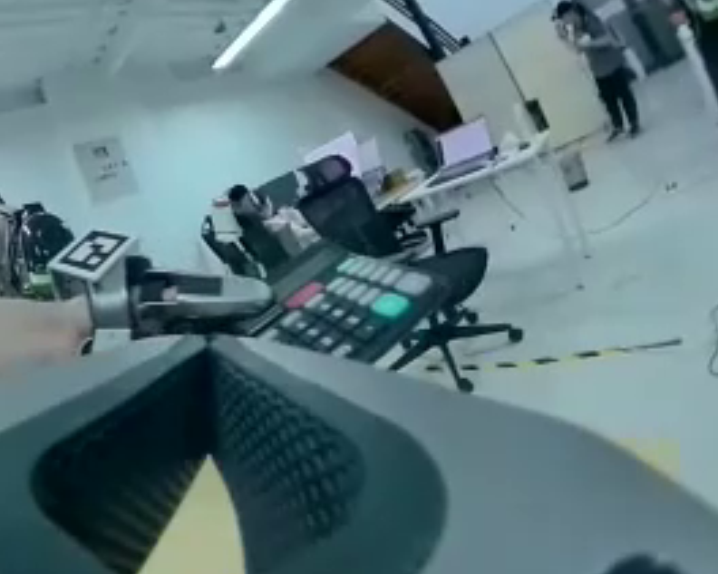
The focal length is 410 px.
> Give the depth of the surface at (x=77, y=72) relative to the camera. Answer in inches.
About 112.2 in.
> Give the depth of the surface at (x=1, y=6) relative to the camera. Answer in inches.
About 59.6 in.
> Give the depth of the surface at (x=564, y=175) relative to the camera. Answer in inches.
About 143.6 in.
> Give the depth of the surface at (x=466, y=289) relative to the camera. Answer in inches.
About 72.4 in.
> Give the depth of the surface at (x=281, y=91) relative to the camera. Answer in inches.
About 187.9 in.
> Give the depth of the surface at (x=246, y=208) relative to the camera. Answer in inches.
About 105.3 in.
